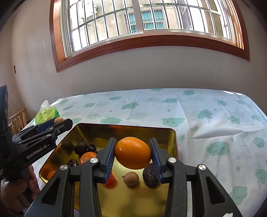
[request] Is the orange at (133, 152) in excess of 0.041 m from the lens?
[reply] yep
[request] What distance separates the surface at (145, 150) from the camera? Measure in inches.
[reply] The camera is 4 in from the surface at (145, 150).
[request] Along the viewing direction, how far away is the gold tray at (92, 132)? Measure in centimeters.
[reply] The gold tray at (92, 132) sits about 25 cm away.
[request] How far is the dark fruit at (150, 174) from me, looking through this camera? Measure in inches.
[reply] Estimated at 5 in.
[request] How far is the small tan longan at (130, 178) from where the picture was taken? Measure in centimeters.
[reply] About 14 cm from the camera.
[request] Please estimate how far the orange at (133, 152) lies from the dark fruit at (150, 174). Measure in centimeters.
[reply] About 8 cm apart.
